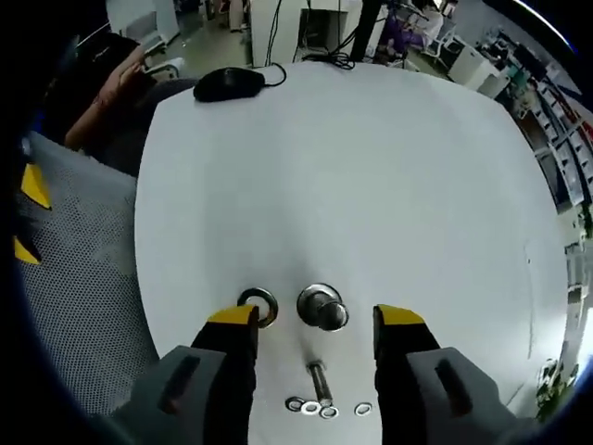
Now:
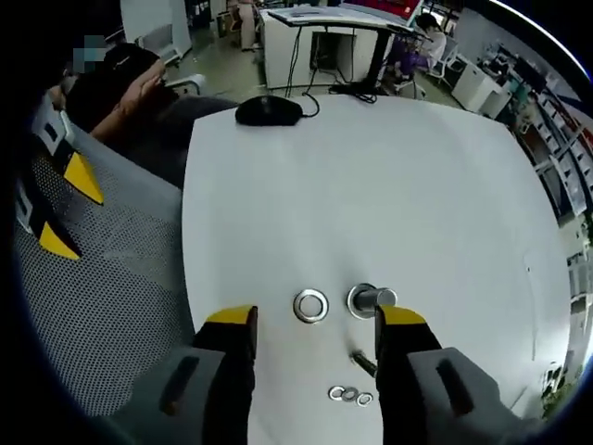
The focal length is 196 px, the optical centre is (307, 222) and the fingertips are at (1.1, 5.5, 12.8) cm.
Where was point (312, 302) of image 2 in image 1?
[261, 303]
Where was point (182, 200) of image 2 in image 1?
[137, 190]
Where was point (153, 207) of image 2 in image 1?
[109, 198]
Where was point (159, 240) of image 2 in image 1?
[116, 232]
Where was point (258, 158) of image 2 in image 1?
[214, 135]
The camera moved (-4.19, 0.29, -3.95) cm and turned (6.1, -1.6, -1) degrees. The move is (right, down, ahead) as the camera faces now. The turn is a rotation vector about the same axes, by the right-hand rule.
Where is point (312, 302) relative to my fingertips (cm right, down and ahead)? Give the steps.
Same point in image 1: (261, 303)
Lens distortion: too large to triangulate
Depth by eye ≈ 18.7 cm
Right of the camera ≈ 0.6 cm
Down from the camera ≈ 8.1 cm
Offset = (right, down, depth) - fingertips = (0.6, 8.1, 18.7) - (1.1, 5.5, 12.8) = (-0.5, 2.6, 5.9) cm
If I closed now, would that point be between the fingertips? no
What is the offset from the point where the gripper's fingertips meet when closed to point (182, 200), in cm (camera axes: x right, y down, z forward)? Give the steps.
Same point in image 1: (137, 190)
Lens distortion: too large to triangulate
Depth by eye ≈ 22.8 cm
Right of the camera ≈ -17.1 cm
Down from the camera ≈ -3.0 cm
Offset = (right, down, depth) - fingertips = (-17.1, -3.0, 22.8) - (1.1, 5.5, 12.8) = (-18.2, -8.5, 10.0) cm
If I closed now, would that point be between the fingertips? no
